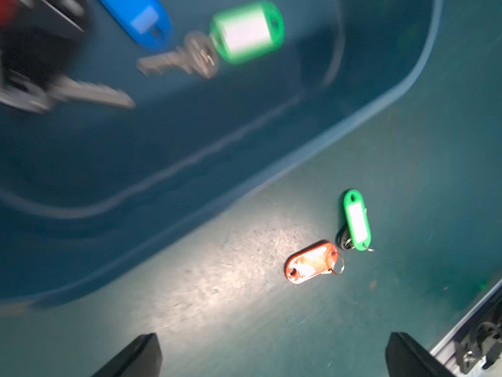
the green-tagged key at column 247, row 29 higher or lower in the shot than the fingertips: higher
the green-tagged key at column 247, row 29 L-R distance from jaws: 0.016 meters left
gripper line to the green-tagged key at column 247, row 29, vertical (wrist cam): 0.104 meters up
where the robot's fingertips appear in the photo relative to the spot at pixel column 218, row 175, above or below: below
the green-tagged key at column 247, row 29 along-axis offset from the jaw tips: 0.103 meters
